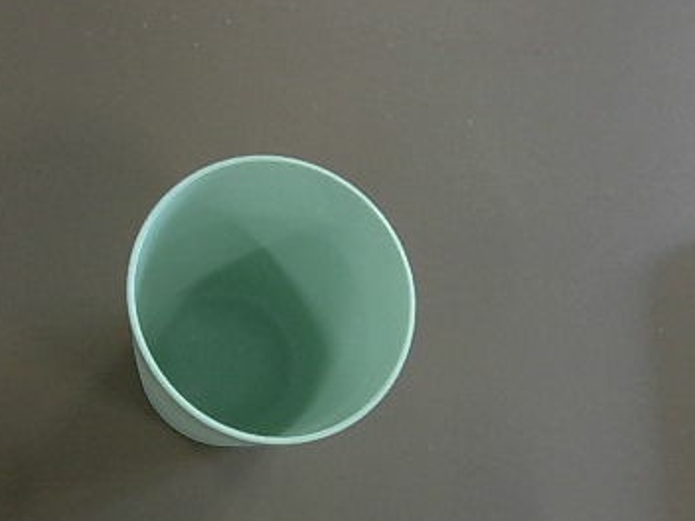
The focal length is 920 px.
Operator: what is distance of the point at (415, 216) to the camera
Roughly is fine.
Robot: Approximately 349mm.
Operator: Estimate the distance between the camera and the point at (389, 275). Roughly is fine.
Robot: The depth is 255mm.
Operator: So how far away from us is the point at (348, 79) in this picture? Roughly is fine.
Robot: 360mm, roughly.
